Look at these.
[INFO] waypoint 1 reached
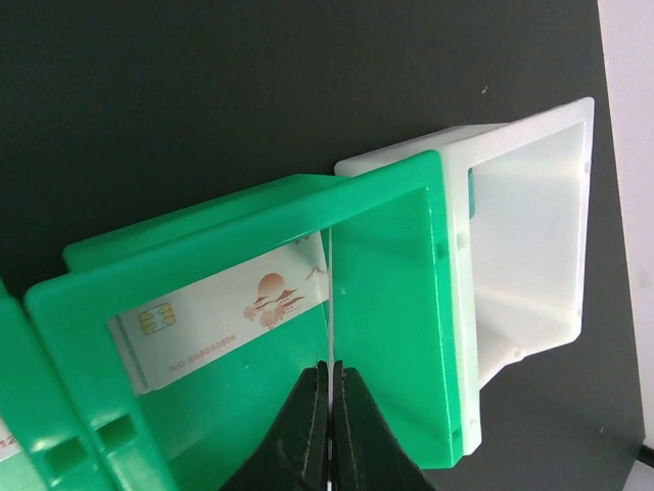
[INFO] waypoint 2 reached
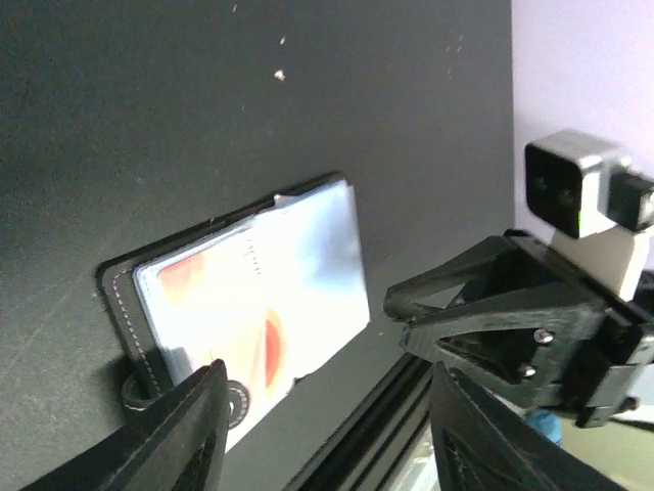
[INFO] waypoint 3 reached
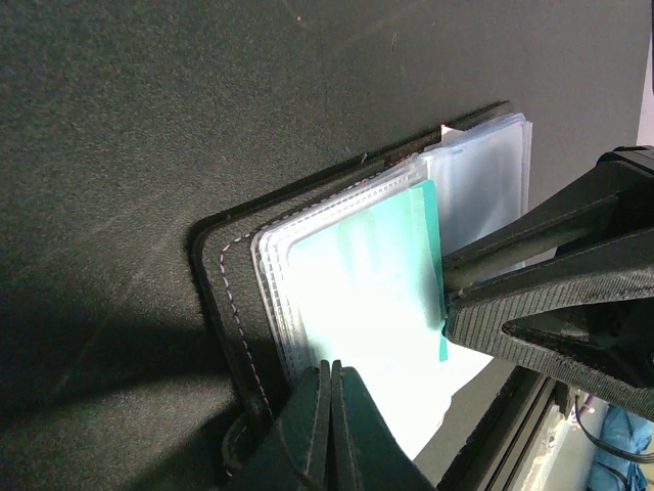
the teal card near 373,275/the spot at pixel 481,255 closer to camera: teal card near 373,275
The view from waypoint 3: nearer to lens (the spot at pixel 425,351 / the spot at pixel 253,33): spot at pixel 253,33
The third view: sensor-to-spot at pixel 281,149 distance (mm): 86
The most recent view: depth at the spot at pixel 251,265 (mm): 81
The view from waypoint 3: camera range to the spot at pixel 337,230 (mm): 92
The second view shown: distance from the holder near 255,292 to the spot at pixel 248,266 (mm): 13
